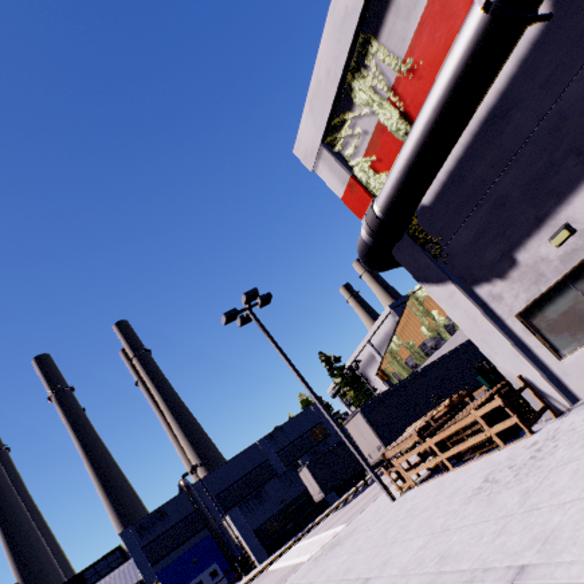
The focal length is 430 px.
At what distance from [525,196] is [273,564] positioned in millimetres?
30412

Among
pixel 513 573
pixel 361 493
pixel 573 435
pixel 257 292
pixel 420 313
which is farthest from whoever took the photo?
pixel 420 313

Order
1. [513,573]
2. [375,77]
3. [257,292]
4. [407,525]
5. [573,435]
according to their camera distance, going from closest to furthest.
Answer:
[513,573] → [573,435] → [407,525] → [375,77] → [257,292]

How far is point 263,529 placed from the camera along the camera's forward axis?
1389 inches

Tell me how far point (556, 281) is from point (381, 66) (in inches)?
261

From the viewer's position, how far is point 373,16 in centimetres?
1083

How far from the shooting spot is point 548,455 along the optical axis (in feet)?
24.8

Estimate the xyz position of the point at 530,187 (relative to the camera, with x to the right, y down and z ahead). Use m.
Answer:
(5.07, -2.15, 9.16)

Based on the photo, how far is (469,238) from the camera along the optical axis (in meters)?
10.8

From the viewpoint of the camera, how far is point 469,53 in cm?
803

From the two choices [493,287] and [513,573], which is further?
[493,287]

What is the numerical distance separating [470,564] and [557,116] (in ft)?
26.5

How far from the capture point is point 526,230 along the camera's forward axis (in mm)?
9534

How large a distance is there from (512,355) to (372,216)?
5.07 metres

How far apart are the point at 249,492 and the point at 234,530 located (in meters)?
7.02

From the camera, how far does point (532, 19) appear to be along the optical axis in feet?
24.8

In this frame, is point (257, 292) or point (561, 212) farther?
point (257, 292)

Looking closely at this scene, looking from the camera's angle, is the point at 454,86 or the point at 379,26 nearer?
the point at 454,86

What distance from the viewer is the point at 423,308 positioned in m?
36.8

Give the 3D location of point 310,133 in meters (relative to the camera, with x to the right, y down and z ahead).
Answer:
(0.62, -4.73, 13.72)

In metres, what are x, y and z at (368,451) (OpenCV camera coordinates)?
(4.31, 9.01, 22.98)

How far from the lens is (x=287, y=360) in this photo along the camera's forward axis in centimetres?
1760

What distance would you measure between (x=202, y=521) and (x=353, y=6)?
44294mm
